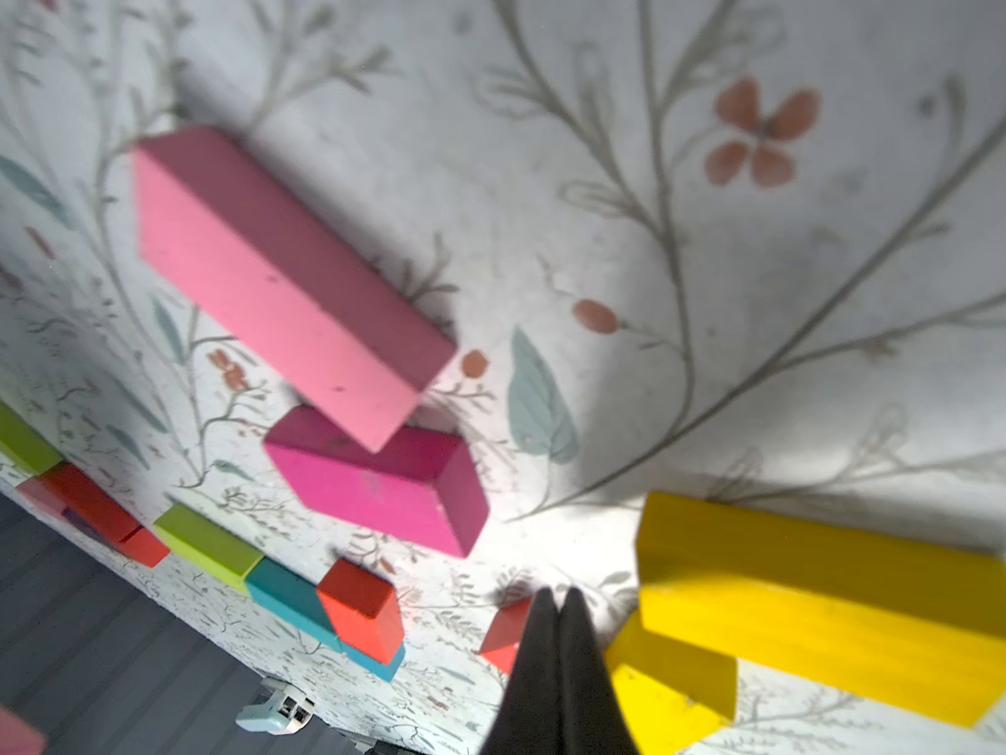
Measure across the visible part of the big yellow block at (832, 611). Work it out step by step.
True size ≈ 3.1 cm
Opposite edges: (816, 680), (853, 530)
Apparent size = √((853 - 816)² + (680 - 530)²) = 154 px
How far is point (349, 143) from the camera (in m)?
0.072
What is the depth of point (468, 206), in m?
0.070
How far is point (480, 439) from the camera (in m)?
0.106
